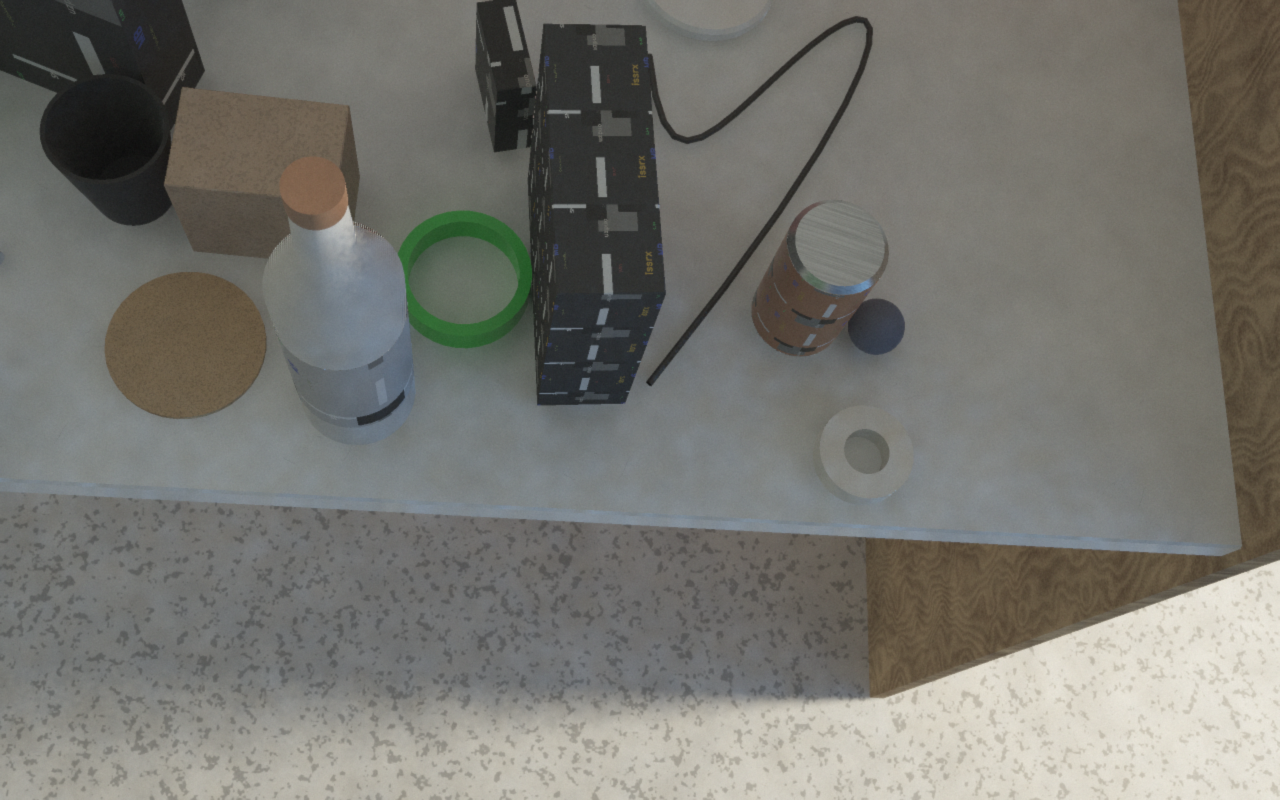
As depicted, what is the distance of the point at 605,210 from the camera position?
2.484 feet

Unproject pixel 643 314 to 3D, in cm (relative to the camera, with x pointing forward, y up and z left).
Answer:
(77.4, 4.9, -0.2)

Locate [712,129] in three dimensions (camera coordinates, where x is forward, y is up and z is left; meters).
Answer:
(1.003, 0.201, -0.054)

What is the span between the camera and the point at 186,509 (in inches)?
70.41

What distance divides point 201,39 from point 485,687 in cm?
101.8

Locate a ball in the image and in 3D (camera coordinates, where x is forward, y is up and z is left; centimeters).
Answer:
[876, 326], at (93.3, 5.1, -16.3)

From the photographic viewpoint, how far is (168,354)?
2.949 feet

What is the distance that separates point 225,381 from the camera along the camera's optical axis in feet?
2.946

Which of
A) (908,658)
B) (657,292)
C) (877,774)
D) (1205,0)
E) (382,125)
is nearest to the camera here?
(657,292)

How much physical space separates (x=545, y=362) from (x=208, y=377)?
0.770ft

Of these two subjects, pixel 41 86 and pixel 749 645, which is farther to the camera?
pixel 749 645

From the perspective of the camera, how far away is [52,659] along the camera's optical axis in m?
1.709

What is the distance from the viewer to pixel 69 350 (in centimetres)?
89.5

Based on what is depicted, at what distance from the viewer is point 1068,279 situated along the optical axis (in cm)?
100.7

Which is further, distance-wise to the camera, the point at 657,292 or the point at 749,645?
the point at 749,645

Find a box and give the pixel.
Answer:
(504, 74)

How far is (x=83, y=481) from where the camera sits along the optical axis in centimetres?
87.0

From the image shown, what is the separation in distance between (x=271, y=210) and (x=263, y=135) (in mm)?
47

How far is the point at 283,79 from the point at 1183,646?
1.496 m
